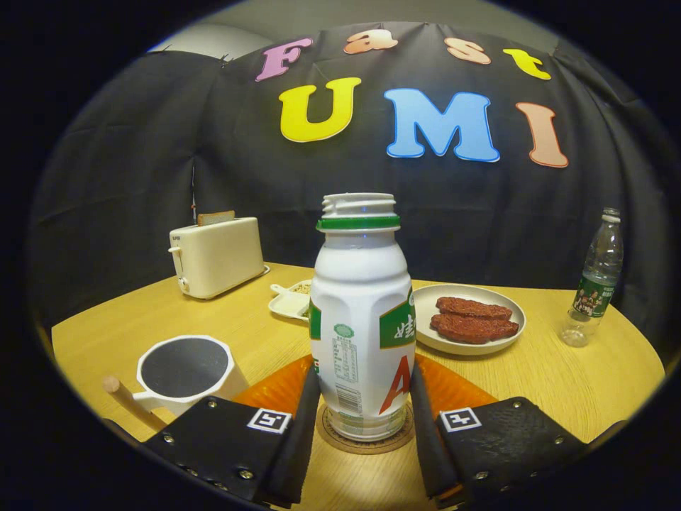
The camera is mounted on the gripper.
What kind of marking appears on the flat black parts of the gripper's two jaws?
Black-and-white square fiducial markers
Say whether the cream toaster seen at (217, 255) sits closer to the lens than the white juice bottle seen at (362, 313) does.
no
The surface at (244, 179) vs the small white dish seen at (291, 302): how much deeper into the scene is the first (centimetres)?
46.6 cm
How far apart are the cream toaster seen at (217, 255) and the white juice bottle seen at (362, 313) in real space, point to point (centimetres)?
52.3 cm
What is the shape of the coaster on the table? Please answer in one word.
Round
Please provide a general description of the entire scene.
A two-jawed gripper is positioned around an open white bottle with a green ring at its neck, above a light wooden table. A toaster, a mug-like container, a small dish, a plate of reddish-brown food and a clear plastic bottle are arranged around it. Behind the table hangs a dark cloth bearing colourful letters that read "Fast UMI".
